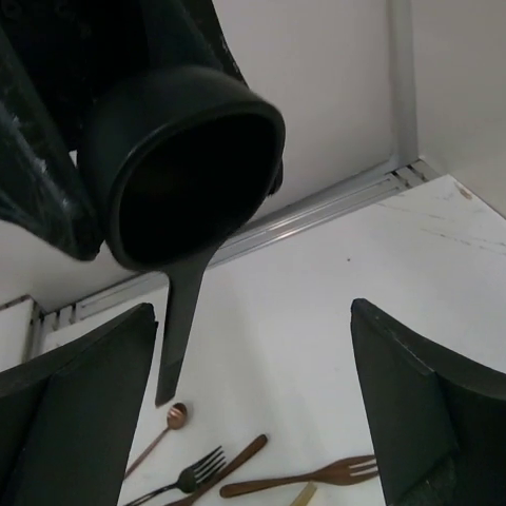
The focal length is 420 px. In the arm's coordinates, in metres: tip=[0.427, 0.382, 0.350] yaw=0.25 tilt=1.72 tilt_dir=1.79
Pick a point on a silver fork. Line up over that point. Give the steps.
Silver fork: at (198, 473)
Where the gripper would land: (253, 309)
Error right in the picture ≈ -0.145 m
Error up in the picture ≈ 0.077 m, after correcting for the viewing angle (in raw pixels, the point is below the landing spot)
Picture right, in the arm's axes = (cos(yaw), sin(yaw)) = (cos(0.25), sin(0.25)) = (0.969, 0.247)
Picture up, in the arm's axes = (-sin(yaw), cos(yaw)) = (-0.247, 0.969)
Move = error right × picture right + error up × picture up = -0.145 × (0.969, 0.247) + 0.077 × (-0.247, 0.969) = (-0.160, 0.039) m
New position = tip + move = (0.427, 0.382) + (-0.160, 0.039) = (0.267, 0.421) m
Length of the move = √((-0.160)² + 0.039²) = 0.165 m
Lined up before the move (within 0.02 m)? 0.165 ≥ 0.02, so no
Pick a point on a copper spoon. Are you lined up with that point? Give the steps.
Copper spoon: at (177, 415)
Where the gripper would land: (253, 309)
Error right in the picture ≈ -0.174 m
Error up in the picture ≈ 0.139 m, after correcting for the viewing angle (in raw pixels, the point is below the landing spot)
Picture right, in the arm's axes = (cos(yaw), sin(yaw)) = (cos(0.25), sin(0.25)) = (0.969, 0.247)
Picture up, in the arm's axes = (-sin(yaw), cos(yaw)) = (-0.247, 0.969)
Move = error right × picture right + error up × picture up = -0.174 × (0.969, 0.247) + 0.139 × (-0.247, 0.969) = (-0.203, 0.092) m
New position = tip + move = (0.427, 0.382) + (-0.203, 0.092) = (0.224, 0.474) m
Length of the move = √((-0.203)² + 0.092²) = 0.223 m
Lined up (within 0.02 m)? 0.223 ≥ 0.02, so no
